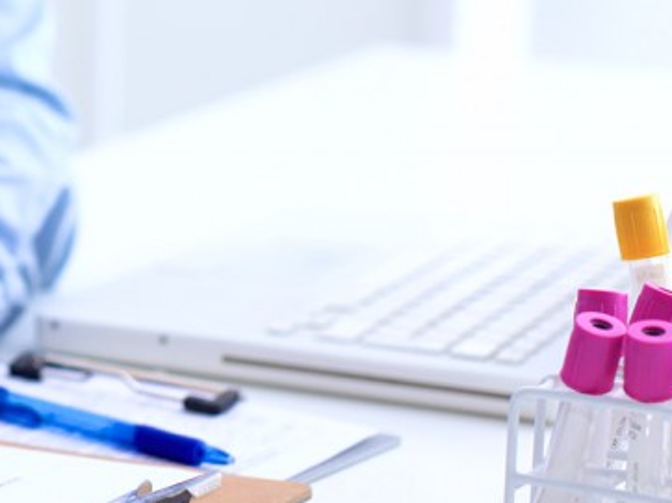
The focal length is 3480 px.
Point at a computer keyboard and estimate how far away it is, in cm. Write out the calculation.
Pixel: (466, 303)
Opposite edges: (284, 329), (619, 277)
Apparent size = √((619 - 284)² + (329 - 277)²) = 339 px
True size ≈ 15.6 cm
Distance from the camera = focal length × true size / apparent size = 3480 × 15.6 / 339 = 160.1 cm
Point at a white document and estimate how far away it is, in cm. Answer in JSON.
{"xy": [116, 398], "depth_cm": 147.7}
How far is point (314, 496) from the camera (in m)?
1.373
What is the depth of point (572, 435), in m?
1.244
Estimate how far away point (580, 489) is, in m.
1.226
